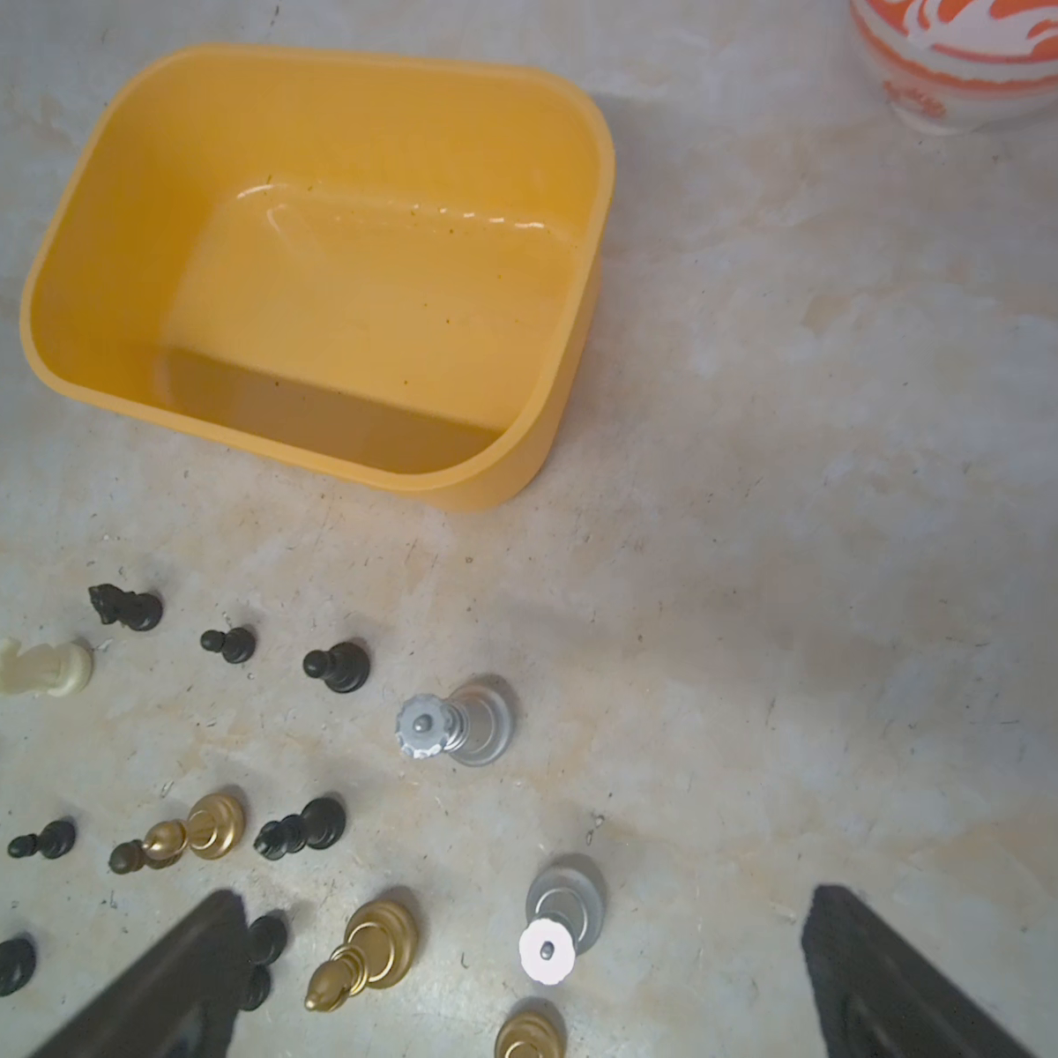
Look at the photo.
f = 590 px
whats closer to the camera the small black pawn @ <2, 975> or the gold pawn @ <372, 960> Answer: Looks like the gold pawn.
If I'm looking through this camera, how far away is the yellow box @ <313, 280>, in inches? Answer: 12.1 inches or so.
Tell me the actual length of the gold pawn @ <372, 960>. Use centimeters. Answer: 4.2 centimeters, roughly.
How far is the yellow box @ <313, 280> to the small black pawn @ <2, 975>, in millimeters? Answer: They're about 329 millimeters apart.
